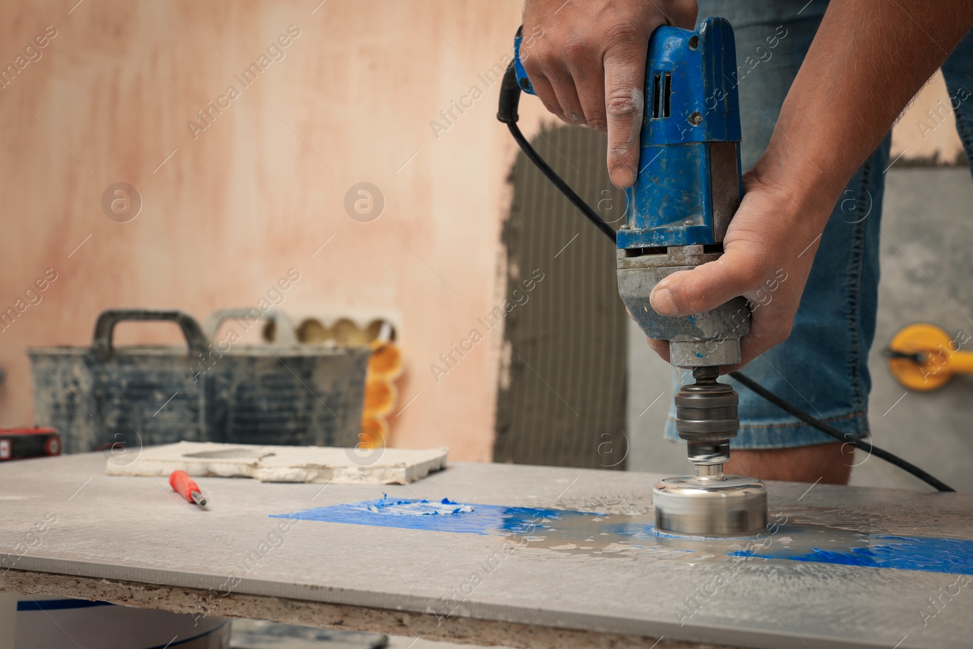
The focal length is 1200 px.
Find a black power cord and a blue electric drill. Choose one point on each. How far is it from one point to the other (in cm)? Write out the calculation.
Black power cord: pixel (605, 230), depth ≈ 88.6 cm
Blue electric drill: pixel (672, 243), depth ≈ 69.6 cm
Gap across the image ≈ 3.0 cm
Depth gap = 88.6 - 69.6 = 19.0 cm
Straight-line distance = √(gap across the image² + depth gap²) = √(3.0² + 19.0²) = 19.2 cm
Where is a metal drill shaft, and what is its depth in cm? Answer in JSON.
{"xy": [709, 457], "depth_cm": 71.3}
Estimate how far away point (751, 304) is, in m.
0.71
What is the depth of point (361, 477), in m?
0.91
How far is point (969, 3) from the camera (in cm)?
70.8
